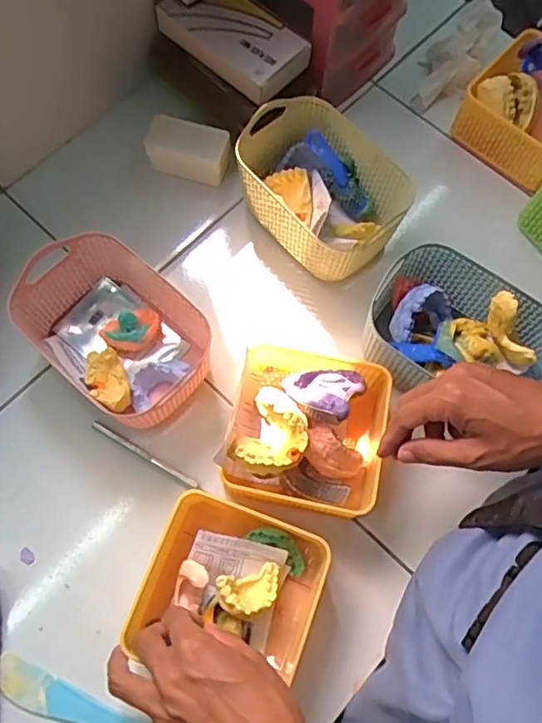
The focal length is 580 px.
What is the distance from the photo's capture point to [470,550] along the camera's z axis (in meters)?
0.402

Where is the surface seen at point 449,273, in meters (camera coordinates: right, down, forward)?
(0.167, -0.082, 0.541)

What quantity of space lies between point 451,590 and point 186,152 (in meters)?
0.474

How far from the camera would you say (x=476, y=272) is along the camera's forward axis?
0.526 metres

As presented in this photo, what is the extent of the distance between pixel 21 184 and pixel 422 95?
46.5cm

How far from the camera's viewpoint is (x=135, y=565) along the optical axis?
1.673 ft

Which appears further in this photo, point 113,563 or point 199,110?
point 199,110

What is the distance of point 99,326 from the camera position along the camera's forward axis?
0.565 metres

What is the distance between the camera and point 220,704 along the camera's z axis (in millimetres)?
356

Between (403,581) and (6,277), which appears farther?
(6,277)

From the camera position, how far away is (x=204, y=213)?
0.644 m

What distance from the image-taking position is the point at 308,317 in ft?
1.944

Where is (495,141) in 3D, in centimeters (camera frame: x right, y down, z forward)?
(24.1, -23.7, 62.2)

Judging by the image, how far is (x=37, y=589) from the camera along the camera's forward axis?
1.619 feet

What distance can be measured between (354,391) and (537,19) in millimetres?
609

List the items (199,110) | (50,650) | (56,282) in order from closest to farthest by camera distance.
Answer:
(50,650) < (56,282) < (199,110)

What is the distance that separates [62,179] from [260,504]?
0.419m

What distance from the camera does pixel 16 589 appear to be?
1.615ft

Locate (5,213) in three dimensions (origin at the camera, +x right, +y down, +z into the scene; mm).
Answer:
(-283, -157, 614)

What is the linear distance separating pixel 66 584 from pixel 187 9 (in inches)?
22.67

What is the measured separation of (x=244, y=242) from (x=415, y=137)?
0.823 ft

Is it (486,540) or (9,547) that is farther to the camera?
(9,547)

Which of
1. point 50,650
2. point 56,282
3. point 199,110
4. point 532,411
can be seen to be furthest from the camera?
point 199,110
